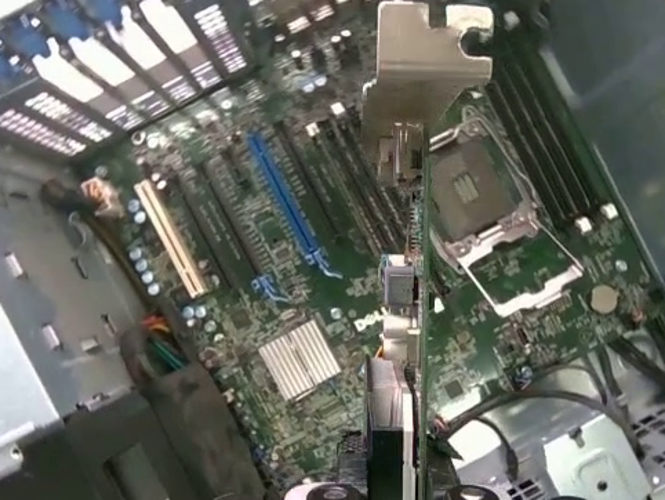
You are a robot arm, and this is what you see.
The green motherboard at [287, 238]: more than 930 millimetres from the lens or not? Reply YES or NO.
NO
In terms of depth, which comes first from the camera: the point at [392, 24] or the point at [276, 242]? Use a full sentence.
Of the point at [392, 24] and the point at [276, 242], the camera is closer to the point at [392, 24].
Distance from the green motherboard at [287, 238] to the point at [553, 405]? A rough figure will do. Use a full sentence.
A straight line from the point at [553, 405] to the green motherboard at [287, 238] would be 226 millimetres long.
